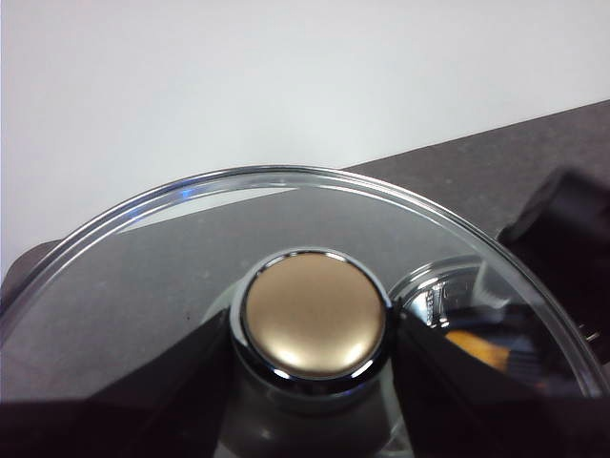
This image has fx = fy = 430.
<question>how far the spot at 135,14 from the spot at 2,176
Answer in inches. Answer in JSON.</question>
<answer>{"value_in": 14.7}</answer>
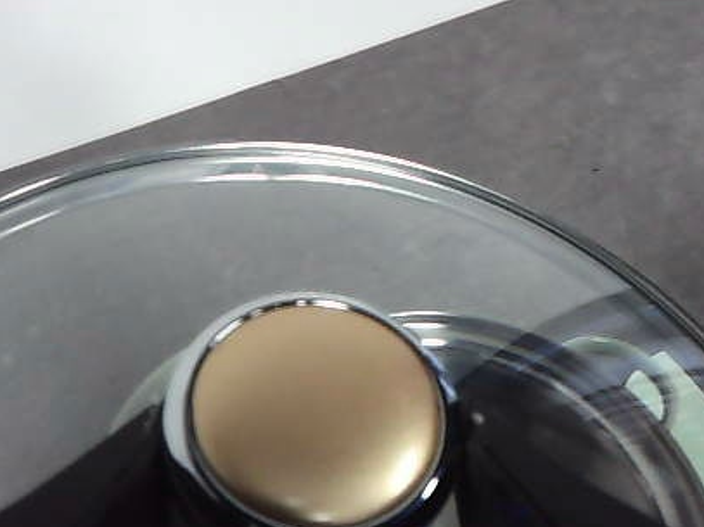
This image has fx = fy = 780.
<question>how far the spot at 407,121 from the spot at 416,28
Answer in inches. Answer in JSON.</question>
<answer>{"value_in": 6.7}</answer>
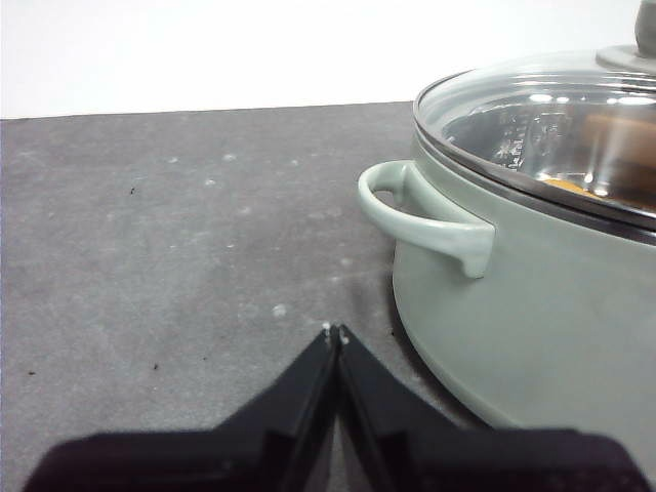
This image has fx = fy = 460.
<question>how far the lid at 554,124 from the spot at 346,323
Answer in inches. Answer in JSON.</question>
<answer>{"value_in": 7.7}</answer>
